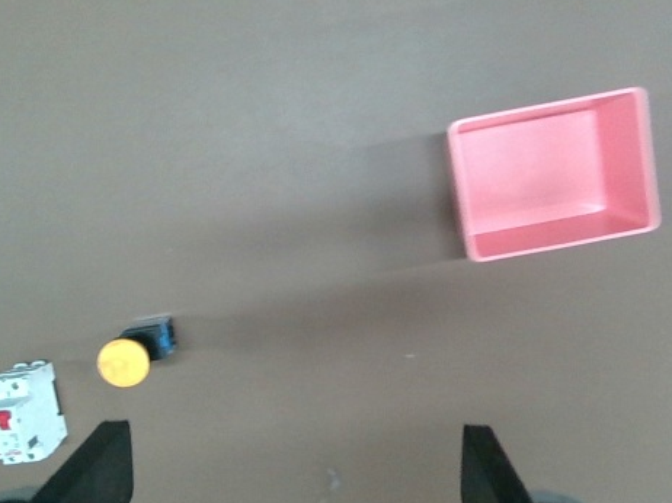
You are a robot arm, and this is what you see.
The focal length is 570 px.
Moving the yellow button over to the pink tray located at (554, 175) requires a horizontal shift in the frame to the right.
The yellow button is the target; the vertical direction the pink tray located at (554, 175) needs to travel in the image is down.
